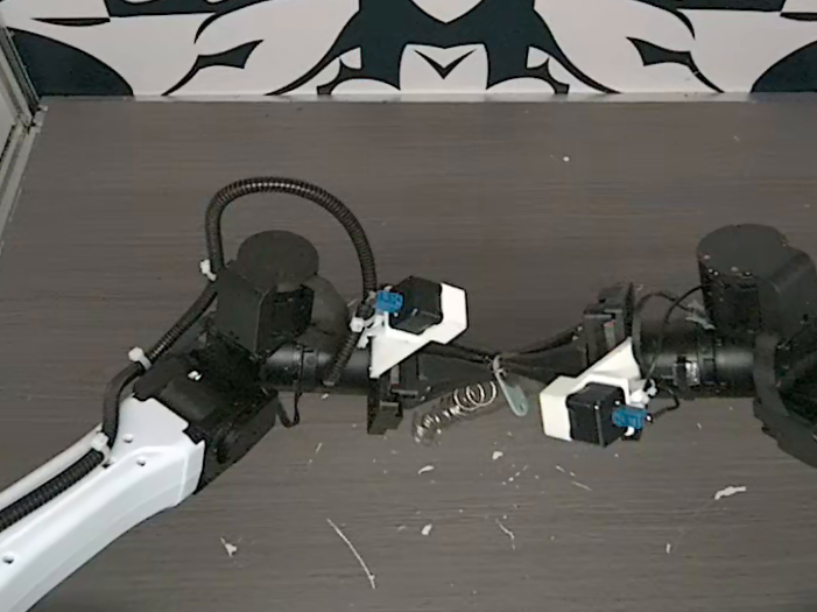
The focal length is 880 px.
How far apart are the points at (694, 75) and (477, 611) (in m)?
0.783
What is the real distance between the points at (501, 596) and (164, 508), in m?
0.402
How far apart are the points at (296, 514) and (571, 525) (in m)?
0.272
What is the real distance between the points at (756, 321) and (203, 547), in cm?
57.3
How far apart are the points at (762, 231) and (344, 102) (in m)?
0.785
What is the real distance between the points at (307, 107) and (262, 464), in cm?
50.8
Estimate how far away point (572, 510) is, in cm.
87.6
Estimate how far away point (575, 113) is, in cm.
125.9
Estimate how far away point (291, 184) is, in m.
0.535
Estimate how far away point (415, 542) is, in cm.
85.9
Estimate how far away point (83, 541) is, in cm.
50.8
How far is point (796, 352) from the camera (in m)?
0.559
